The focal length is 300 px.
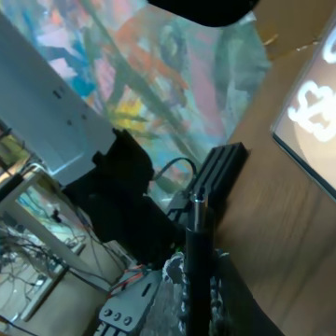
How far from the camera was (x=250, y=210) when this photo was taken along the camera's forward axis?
36.9cm

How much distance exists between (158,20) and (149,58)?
13.7cm

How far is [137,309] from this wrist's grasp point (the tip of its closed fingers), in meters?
0.250

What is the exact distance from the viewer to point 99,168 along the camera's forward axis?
28.6 centimetres

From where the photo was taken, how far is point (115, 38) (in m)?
0.976

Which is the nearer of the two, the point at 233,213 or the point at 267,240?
the point at 267,240

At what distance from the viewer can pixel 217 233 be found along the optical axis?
37.8 centimetres

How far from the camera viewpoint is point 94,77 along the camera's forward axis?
1162 mm

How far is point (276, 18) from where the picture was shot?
65.0cm

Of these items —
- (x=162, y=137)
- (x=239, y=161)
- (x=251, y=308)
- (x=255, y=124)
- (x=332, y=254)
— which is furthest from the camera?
(x=162, y=137)

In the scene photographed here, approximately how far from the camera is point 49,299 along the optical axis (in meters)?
2.277

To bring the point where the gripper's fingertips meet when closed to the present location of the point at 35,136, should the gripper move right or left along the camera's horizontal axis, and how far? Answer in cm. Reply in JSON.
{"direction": "left", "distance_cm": 11.8}

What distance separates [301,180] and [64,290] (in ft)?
7.509

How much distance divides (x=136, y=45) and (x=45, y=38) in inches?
16.34

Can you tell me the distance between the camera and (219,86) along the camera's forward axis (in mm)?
886

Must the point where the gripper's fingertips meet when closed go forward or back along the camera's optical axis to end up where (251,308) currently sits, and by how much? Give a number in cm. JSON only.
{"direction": "back", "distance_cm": 3.3}

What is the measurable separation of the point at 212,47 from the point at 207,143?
1.212ft

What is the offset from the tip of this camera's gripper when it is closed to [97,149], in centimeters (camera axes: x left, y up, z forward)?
(7.1, 5.1, 19.1)

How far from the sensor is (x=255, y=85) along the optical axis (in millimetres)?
819

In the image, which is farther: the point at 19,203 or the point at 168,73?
the point at 19,203

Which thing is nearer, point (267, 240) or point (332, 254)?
point (332, 254)

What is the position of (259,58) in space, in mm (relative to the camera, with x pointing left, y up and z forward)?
(-236, 281, 757)

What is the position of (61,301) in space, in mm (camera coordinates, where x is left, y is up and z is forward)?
(734, -928, 2165)

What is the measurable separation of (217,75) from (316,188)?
611 millimetres

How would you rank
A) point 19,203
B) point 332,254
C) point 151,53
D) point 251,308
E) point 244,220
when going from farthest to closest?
1. point 19,203
2. point 151,53
3. point 244,220
4. point 332,254
5. point 251,308

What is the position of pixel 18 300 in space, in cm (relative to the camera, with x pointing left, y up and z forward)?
(123.6, -109.6, 259.6)

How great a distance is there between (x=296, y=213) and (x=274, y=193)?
5.1 cm
